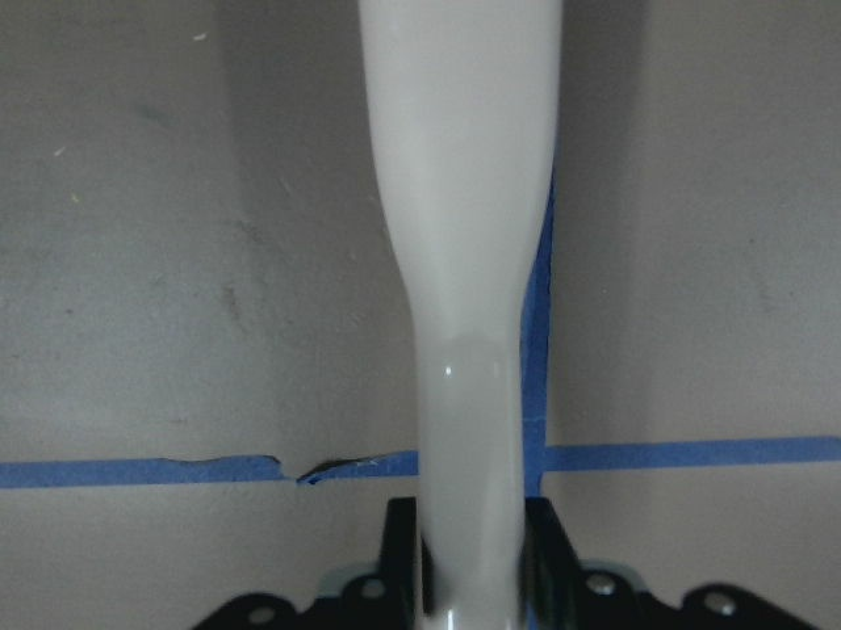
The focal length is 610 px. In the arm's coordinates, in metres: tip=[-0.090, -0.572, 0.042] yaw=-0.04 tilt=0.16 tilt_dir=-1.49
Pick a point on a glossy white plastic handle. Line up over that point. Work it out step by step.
Glossy white plastic handle: at (460, 71)
Where the gripper would land: (468, 536)
Error right in the picture ≈ -0.002 m
Error up in the picture ≈ 0.112 m
Picture right, in the arm's axes = (cos(yaw), sin(yaw)) = (cos(-0.04), sin(-0.04)) = (0.999, -0.040)
Picture up, in the arm's axes = (-sin(yaw), cos(yaw)) = (0.040, 0.999)
Move = error right × picture right + error up × picture up = -0.002 × (0.999, -0.040) + 0.112 × (0.040, 0.999) = (0.002, 0.112) m
New position = tip + move = (-0.090, -0.572) + (0.002, 0.112) = (-0.088, -0.460) m
Length of the move = √(0.002² + 0.112²) = 0.112 m
Lined up before moving (within 0.02 m)? 0.112 ≥ 0.02, so no
